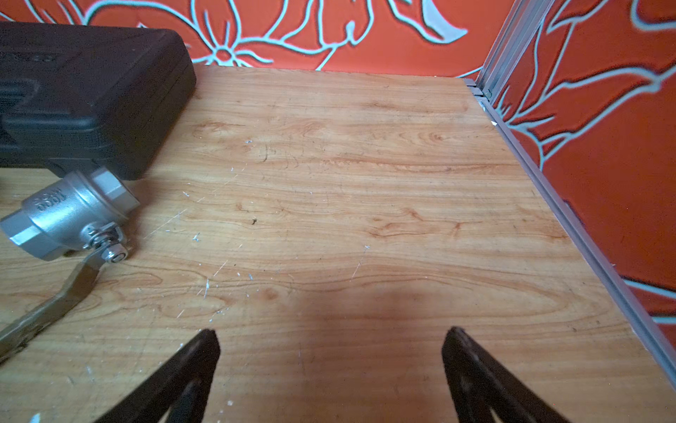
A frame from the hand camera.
Point the gripper at the metal ball valve near 70,212: going by the camera picture, up or down? up
From the wrist cam's point of view, where is the black tool case near 80,91 relative to the gripper's aim, horizontally and vertically? Report lengths in centimeters. A rough figure will do. 21 centimeters left and 8 centimeters up
tcp to the black tool case near 80,91 along the approach axis, how far
Report lengths in centimeters. A rough figure will do. roughly 15 centimeters
gripper to the metal ball valve near 70,212: go left or go right? left
What's the forward offset of the metal ball valve near 70,212 from the fingertips along the tool axis? Report lengths in centimeters. A rough figure will do. roughly 8 centimeters
